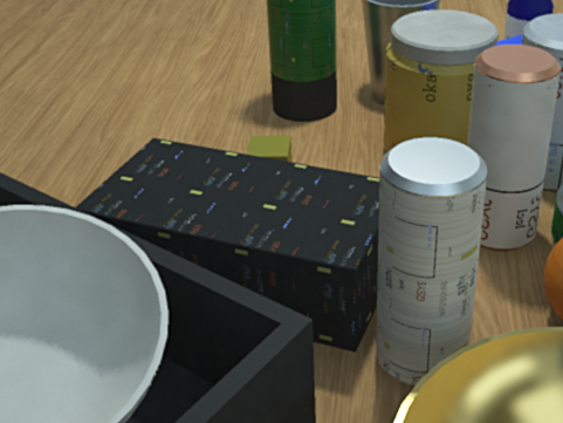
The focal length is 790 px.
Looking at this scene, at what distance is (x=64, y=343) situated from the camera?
0.395 metres

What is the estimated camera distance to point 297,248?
17.81 inches

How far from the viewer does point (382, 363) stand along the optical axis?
0.451 metres

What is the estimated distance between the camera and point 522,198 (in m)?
0.513

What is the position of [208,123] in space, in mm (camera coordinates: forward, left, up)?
(716, 65, 79)

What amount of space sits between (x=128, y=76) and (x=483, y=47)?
1.263 ft

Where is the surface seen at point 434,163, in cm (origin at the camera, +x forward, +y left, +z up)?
(38.5, -7.5, 2.4)

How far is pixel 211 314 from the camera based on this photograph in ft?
1.374

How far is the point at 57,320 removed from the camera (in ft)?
1.321

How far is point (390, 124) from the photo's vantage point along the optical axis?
628mm

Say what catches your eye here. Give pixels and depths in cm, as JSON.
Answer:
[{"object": "jar", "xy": [432, 74], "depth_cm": 57.4}, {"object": "box", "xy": [258, 227], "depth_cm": 47.1}]

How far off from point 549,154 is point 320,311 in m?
0.234

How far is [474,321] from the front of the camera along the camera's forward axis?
0.486 metres
